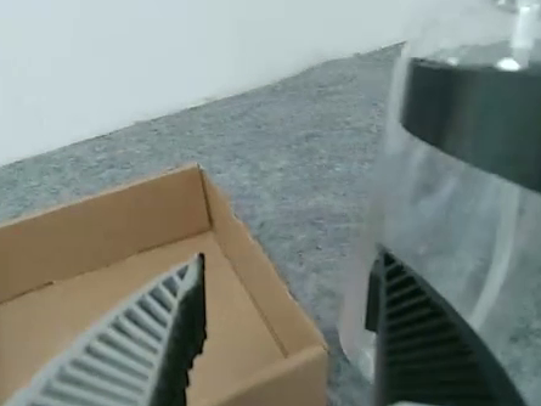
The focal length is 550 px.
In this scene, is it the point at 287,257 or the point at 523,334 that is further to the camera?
the point at 287,257

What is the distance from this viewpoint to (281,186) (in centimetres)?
42.1

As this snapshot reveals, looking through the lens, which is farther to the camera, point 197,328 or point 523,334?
point 523,334

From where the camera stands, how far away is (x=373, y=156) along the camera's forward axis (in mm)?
447

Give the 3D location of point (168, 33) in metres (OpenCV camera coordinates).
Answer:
(-0.092, -0.153, 0.485)

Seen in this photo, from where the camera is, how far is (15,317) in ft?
1.08

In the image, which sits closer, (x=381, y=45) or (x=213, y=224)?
(x=213, y=224)

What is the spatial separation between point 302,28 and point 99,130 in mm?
225

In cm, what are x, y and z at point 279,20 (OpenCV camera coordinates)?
(0.8, -18.0, 53.2)

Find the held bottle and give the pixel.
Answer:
[483,185]

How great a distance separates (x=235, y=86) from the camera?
0.55m

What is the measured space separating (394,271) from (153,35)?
417 mm

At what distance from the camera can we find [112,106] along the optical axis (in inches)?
19.57

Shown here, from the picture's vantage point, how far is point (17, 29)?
425 mm

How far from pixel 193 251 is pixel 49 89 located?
0.21 metres

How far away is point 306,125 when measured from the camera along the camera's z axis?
492 millimetres

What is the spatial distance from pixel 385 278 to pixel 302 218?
0.899 feet

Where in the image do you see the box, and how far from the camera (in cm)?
(58,285), 34.9 cm

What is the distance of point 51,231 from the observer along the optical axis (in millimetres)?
327
